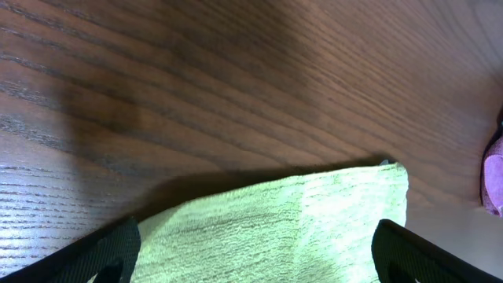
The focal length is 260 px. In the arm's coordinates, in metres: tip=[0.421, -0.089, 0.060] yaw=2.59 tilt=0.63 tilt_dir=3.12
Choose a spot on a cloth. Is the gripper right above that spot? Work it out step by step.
Cloth: at (284, 230)
Going straight down, the gripper lands at: (190, 182)
Offset right in the picture ≈ 0.063 m
Offset up in the picture ≈ -0.043 m
Picture right, in the arm's axes = (cos(yaw), sin(yaw)) = (cos(2.59), sin(2.59)) = (-0.852, 0.524)
Picture up, in the arm's axes = (-sin(yaw), cos(yaw)) = (-0.524, -0.852)
Move = offset right × picture right + offset up × picture up = 0.063 × (-0.852, 0.524) + (-0.043) × (-0.524, -0.852) = (-0.031, 0.070) m
Goal = tip + move = (0.421, -0.089) + (-0.031, 0.070) = (0.390, -0.019) m
Length of the move = √((-0.031)² + 0.070²) = 0.077 m
Lined up (within 0.02 m)? 0.077 ≥ 0.02, so no
